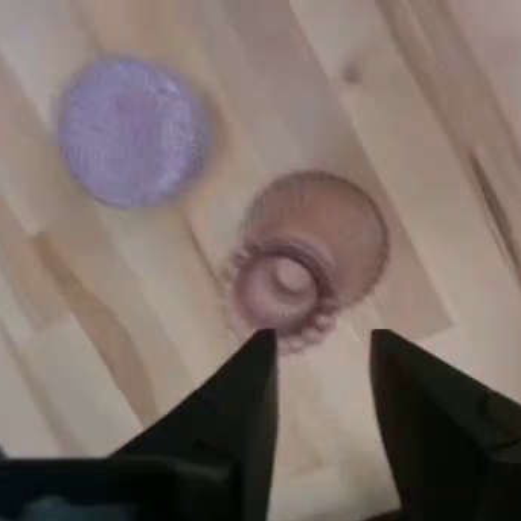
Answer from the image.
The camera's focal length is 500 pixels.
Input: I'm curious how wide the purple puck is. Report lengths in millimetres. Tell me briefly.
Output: About 63 millimetres across.
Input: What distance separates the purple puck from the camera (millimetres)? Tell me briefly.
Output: Looks like 200 millimetres.
